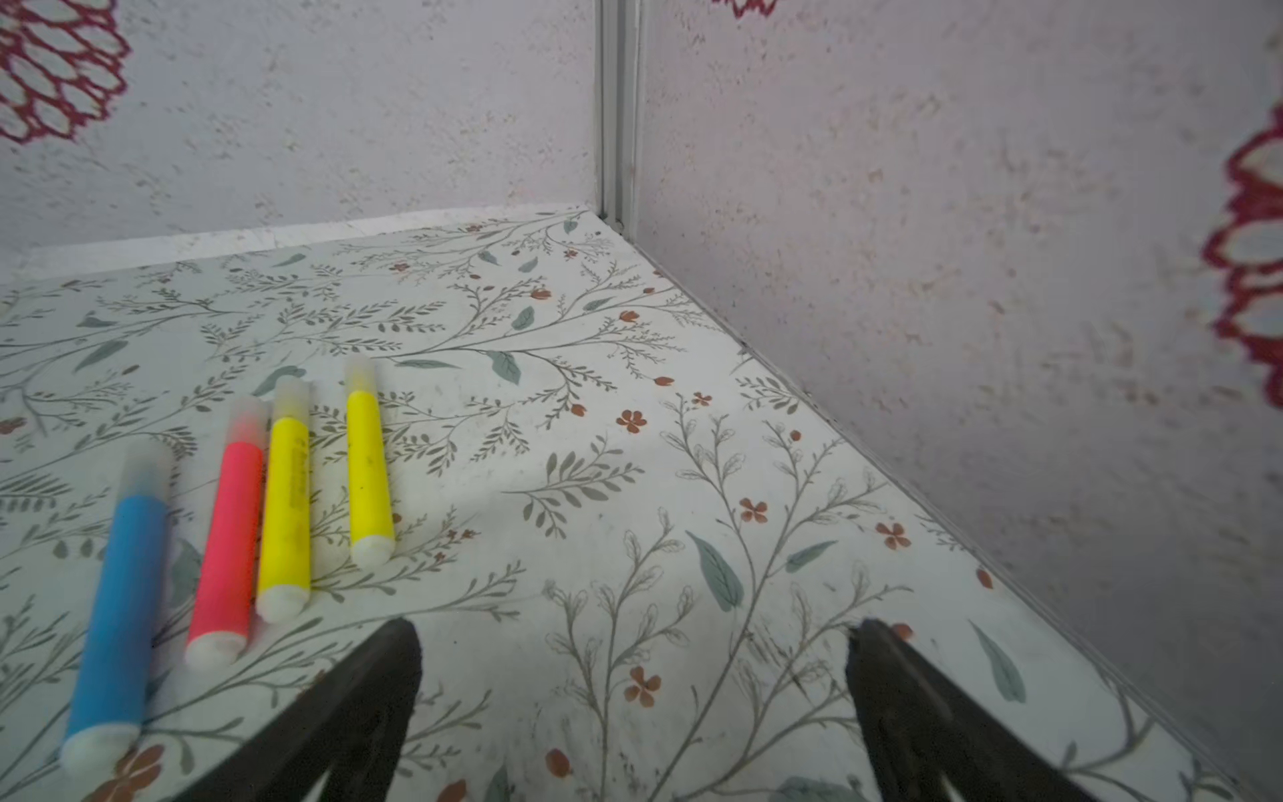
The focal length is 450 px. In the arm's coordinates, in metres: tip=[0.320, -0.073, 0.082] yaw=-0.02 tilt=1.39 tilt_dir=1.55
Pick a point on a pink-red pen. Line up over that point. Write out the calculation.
Pink-red pen: at (226, 535)
Spot straight below the gripper: (631, 764)
Offset right in the picture ≈ -0.158 m
Offset up in the picture ≈ 0.064 m
Picture right, in the arm's axes = (cos(yaw), sin(yaw)) = (cos(-0.02), sin(-0.02)) = (1.000, -0.020)
Picture up, in the arm's axes = (-sin(yaw), cos(yaw)) = (0.020, 1.000)
Move = offset right × picture right + offset up × picture up = -0.158 × (1.000, -0.020) + 0.064 × (0.020, 1.000) = (-0.157, 0.067) m
Target = tip + move = (0.320, -0.073) + (-0.157, 0.067) = (0.163, -0.006) m
Distance to move = √((-0.157)² + 0.067²) = 0.171 m
Lined up already (within 0.02 m)? 0.171 ≥ 0.02, so no
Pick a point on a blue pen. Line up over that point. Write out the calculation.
Blue pen: at (125, 610)
Spot straight below the gripper: (631, 764)
Offset right in the picture ≈ -0.175 m
Offset up in the picture ≈ 0.038 m
Picture right, in the arm's axes = (cos(yaw), sin(yaw)) = (cos(-0.02), sin(-0.02)) = (1.000, -0.020)
Picture up, in the arm's axes = (-sin(yaw), cos(yaw)) = (0.020, 1.000)
Move = offset right × picture right + offset up × picture up = -0.175 × (1.000, -0.020) + 0.038 × (0.020, 1.000) = (-0.174, 0.041) m
Target = tip + move = (0.320, -0.073) + (-0.174, 0.041) = (0.146, -0.032) m
Distance to move = √((-0.174)² + 0.041²) = 0.179 m
Lined up already (within 0.02 m)? 0.179 ≥ 0.02, so no
